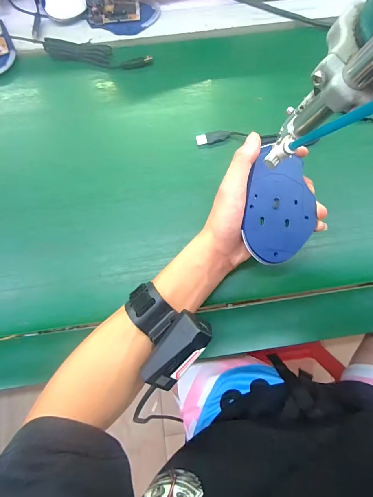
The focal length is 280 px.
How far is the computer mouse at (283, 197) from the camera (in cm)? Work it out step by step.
Edges: (271, 143), (255, 260)
Actual span ≈ 12.2 cm
Span in the image = √((271 − 255)² + (260 − 143)²) = 118 px
Distance = focal length × actual span ÷ span in the image = 280 × 12.2 ÷ 118 = 28.9 cm
